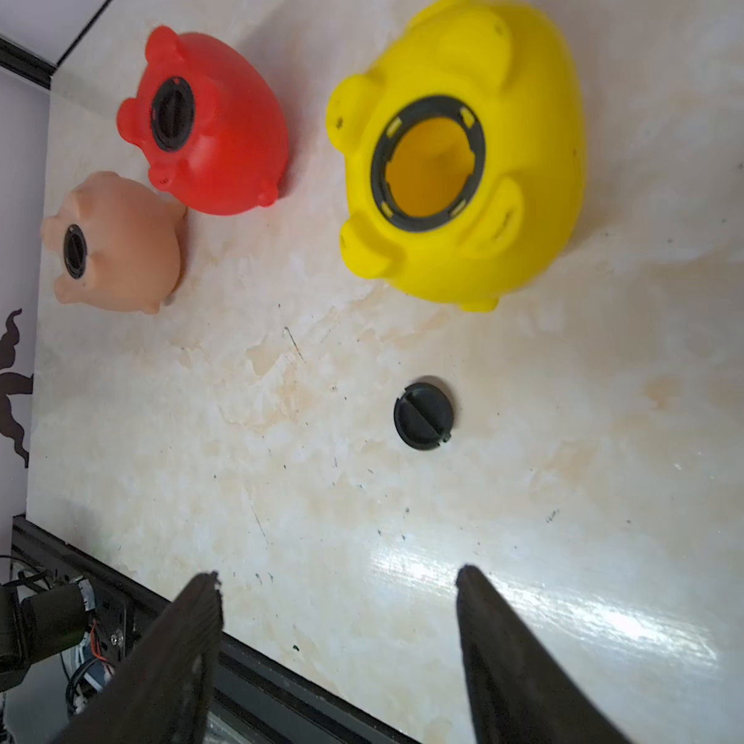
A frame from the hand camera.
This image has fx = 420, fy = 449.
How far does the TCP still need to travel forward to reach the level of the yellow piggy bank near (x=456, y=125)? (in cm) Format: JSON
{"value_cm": 11.7}
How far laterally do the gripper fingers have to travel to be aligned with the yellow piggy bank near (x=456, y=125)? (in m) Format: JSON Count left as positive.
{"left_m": -0.045}
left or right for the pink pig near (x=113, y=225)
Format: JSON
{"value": "left"}
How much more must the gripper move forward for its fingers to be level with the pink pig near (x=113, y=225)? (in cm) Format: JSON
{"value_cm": 29.5}
